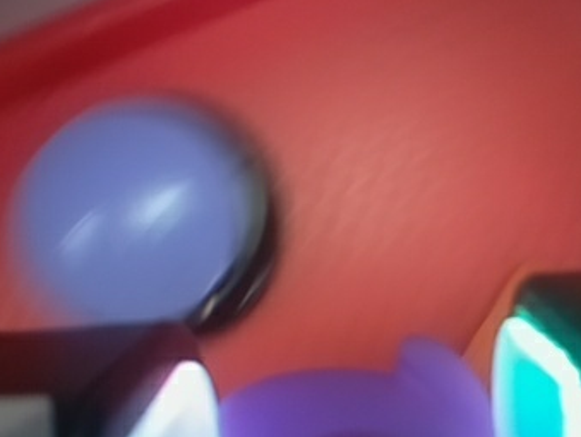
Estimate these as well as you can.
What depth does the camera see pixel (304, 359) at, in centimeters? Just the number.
22.1

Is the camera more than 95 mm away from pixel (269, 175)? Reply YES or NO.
YES

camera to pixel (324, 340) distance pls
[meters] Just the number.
0.220

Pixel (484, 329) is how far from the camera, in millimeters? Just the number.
211

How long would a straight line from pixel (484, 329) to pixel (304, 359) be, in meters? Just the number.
0.069

